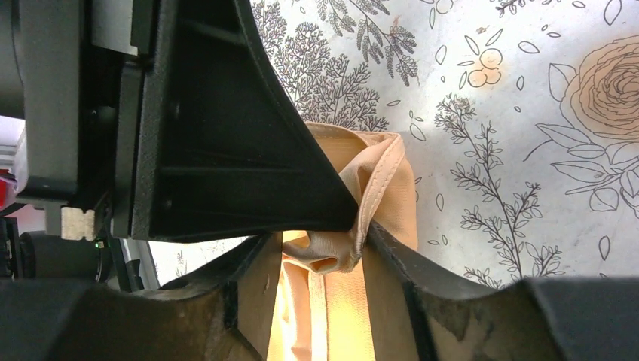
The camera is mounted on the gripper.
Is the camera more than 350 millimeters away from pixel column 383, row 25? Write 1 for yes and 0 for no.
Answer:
0
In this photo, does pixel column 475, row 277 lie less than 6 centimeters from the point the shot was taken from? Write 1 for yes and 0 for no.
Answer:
0
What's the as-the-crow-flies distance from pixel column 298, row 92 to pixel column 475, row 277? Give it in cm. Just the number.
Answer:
14.5
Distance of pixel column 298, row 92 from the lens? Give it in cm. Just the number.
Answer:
20.7
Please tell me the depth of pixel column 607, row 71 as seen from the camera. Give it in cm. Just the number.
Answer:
12.2
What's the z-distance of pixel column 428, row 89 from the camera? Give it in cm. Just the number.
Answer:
16.0
